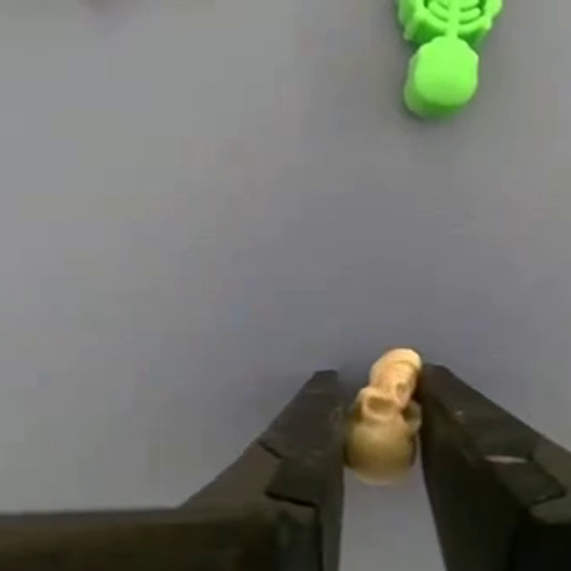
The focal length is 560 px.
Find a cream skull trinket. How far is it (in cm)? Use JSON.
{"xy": [382, 414], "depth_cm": 9.8}
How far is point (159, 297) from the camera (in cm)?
10.3
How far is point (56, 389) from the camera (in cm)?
10.3
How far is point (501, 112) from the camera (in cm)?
10.3
